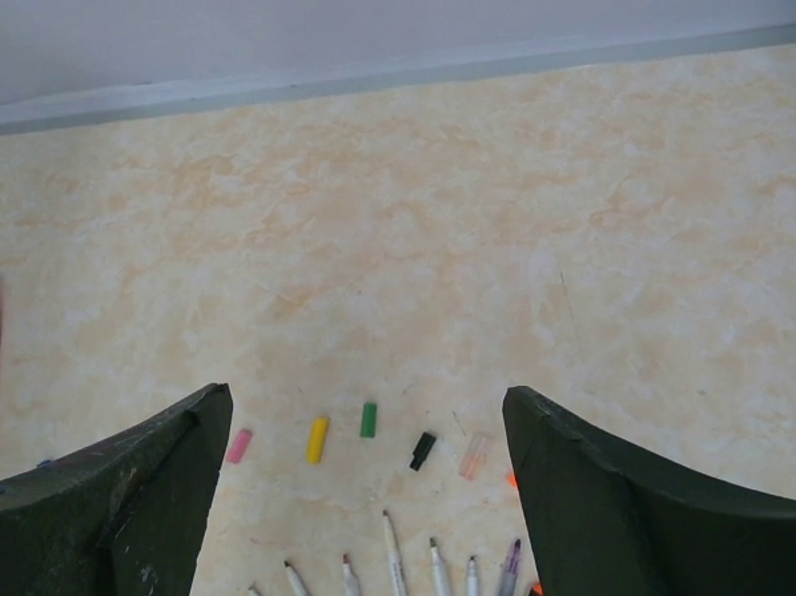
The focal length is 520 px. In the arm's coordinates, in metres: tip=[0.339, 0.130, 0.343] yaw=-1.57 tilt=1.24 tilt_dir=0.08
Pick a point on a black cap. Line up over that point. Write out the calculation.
Black cap: pixel (427, 439)
Spot straight below the gripper: (452, 478)
Error right in the image ~ -0.019 m
Error up in the image ~ 0.032 m
Image right, in the arm's axes = (cos(yaw), sin(yaw)) = (cos(-1.57), sin(-1.57)) = (0.001, -1.000)
Image up, in the arm's axes = (-sin(yaw), cos(yaw)) = (1.000, 0.001)
Move = error right * image right + error up * image up = -0.019 * (0.001, -1.000) + 0.032 * (1.000, 0.001) = (0.032, 0.019) m
Goal = tip + move = (0.339, 0.130) + (0.032, 0.019) = (0.371, 0.149) m
Distance to move = sqrt(0.032**2 + 0.019**2) = 0.037 m
Lined up already (within 0.02 m)? 0.037 >= 0.02, so no
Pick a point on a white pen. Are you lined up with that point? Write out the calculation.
White pen: pixel (439, 568)
Spot straight below the gripper: (452, 478)
Error right in the image ~ -0.012 m
Error up in the image ~ -0.072 m
Image right, in the arm's axes = (cos(yaw), sin(yaw)) = (cos(-1.57), sin(-1.57)) = (0.001, -1.000)
Image up, in the arm's axes = (-sin(yaw), cos(yaw)) = (1.000, 0.001)
Move = error right * image right + error up * image up = -0.012 * (0.001, -1.000) + (-0.072) * (1.000, 0.001) = (-0.072, 0.012) m
Goal = tip + move = (0.339, 0.130) + (-0.072, 0.012) = (0.267, 0.142) m
Distance to move = sqrt((-0.072)**2 + 0.012**2) = 0.073 m
Lined up (within 0.02 m)? 0.073 >= 0.02, so no
